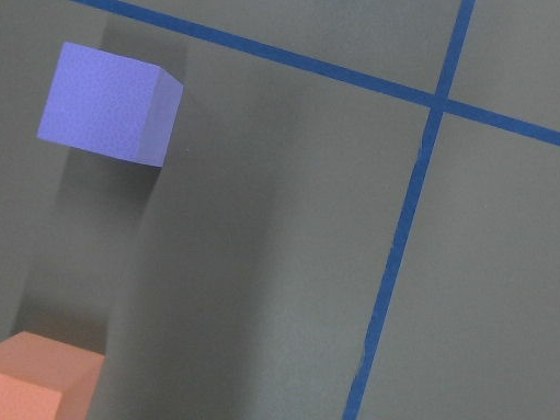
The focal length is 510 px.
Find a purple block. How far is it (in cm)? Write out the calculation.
Position in the image: (112, 106)
Endpoints: (50, 89), (173, 122)
Size in the image = √((173 - 50)² + (122 - 89)²) = 127 px
Physical size ≈ 7.9 cm
Depth = focal length · physical size / size in the image = 510 · 7.9 / 127 = 31.7 cm
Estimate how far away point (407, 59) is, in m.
0.375
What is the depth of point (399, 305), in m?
0.365
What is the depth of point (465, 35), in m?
0.377
